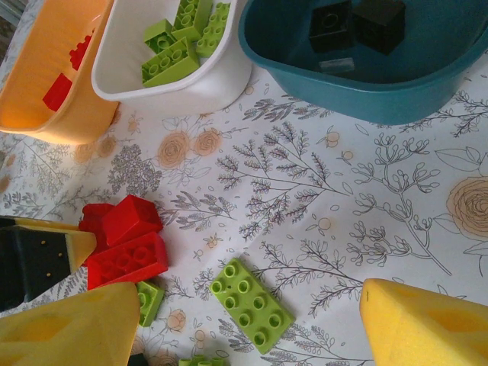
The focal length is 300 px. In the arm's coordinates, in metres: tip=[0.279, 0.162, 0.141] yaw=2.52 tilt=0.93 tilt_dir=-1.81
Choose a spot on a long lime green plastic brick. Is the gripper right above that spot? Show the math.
Long lime green plastic brick: pixel (256, 312)
Going straight down, the gripper lands at: (333, 300)
Gap right in the image: about -0.052 m
Gap up in the image: about -0.006 m
Image right, in the arm's axes = (cos(yaw), sin(yaw)) = (cos(2.52), sin(2.52)) = (-0.813, 0.582)
Image up, in the arm's axes = (-sin(yaw), cos(yaw)) = (-0.582, -0.813)
Move = gap right * image right + gap up * image up = -0.052 * (-0.813, 0.582) + (-0.006) * (-0.582, -0.813) = (0.046, -0.025) m
Target = tip + move = (0.279, 0.162) + (0.046, -0.025) = (0.325, 0.137) m
Length of the move = sqrt(0.046^2 + (-0.025)^2) = 0.052 m
Lined up (within 0.02 m)? 0.052 >= 0.02, so no
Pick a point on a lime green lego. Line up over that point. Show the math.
Lime green lego: pixel (149, 293)
Going straight down, the gripper lands at: (333, 300)
Gap right in the image: about -0.150 m
Gap up in the image: about 0.009 m
Image right, in the arm's axes = (cos(yaw), sin(yaw)) = (cos(2.52), sin(2.52)) = (-0.813, 0.582)
Image up, in the arm's axes = (-sin(yaw), cos(yaw)) = (-0.582, -0.813)
Move = gap right * image right + gap up * image up = -0.150 * (-0.813, 0.582) + 0.009 * (-0.582, -0.813) = (0.117, -0.095) m
Target = tip + move = (0.279, 0.162) + (0.117, -0.095) = (0.396, 0.067) m
Length of the move = sqrt(0.117^2 + (-0.095)^2) = 0.151 m
Lined up before moving (within 0.02 m)? 0.151 >= 0.02, so no
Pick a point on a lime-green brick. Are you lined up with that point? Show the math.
Lime-green brick: pixel (158, 37)
Going straight down, the gripper lands at: (333, 300)
Gap right in the image: about -0.150 m
Gap up in the image: about 0.280 m
Image right, in the arm's axes = (cos(yaw), sin(yaw)) = (cos(2.52), sin(2.52)) = (-0.813, 0.582)
Image up, in the arm's axes = (-sin(yaw), cos(yaw)) = (-0.582, -0.813)
Move = gap right * image right + gap up * image up = -0.150 * (-0.813, 0.582) + 0.280 * (-0.582, -0.813) = (-0.041, -0.315) m
Target = tip + move = (0.279, 0.162) + (-0.041, -0.315) = (0.238, -0.153) m
Length of the move = sqrt((-0.041)^2 + (-0.315)^2) = 0.318 m
Lined up (within 0.02 m)? 0.318 >= 0.02, so no
